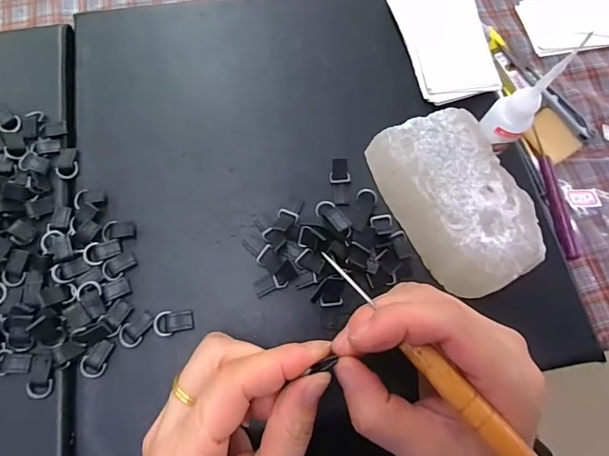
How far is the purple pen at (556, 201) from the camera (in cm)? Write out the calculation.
Edge pixels: (542, 154), (574, 261)
Real size parallel to the image plane ~ 7.9 cm
Size in the image = sqrt((574 - 542)**2 + (261 - 154)**2) = 112 px
Focal length ~ 420 px
Distance = focal length * real size / size in the image = 420 * 7.9 / 112 = 29.6 cm
